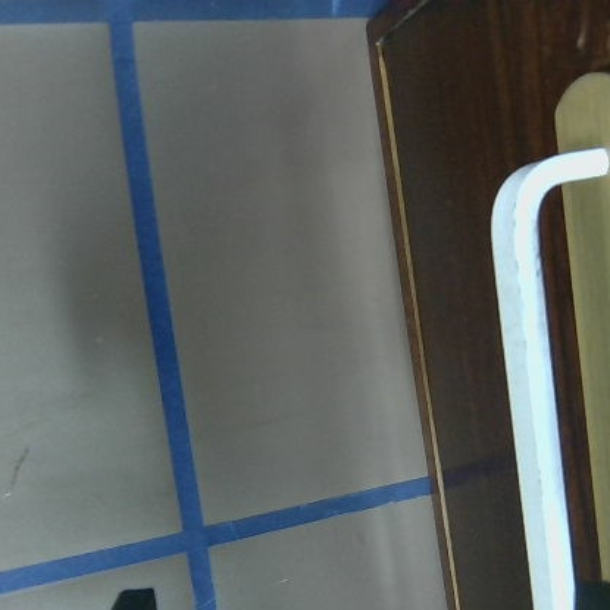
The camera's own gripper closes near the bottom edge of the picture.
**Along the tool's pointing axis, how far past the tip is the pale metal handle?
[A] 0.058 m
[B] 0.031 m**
B

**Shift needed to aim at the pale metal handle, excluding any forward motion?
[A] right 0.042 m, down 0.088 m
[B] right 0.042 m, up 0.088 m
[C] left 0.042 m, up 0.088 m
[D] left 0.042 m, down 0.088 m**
B

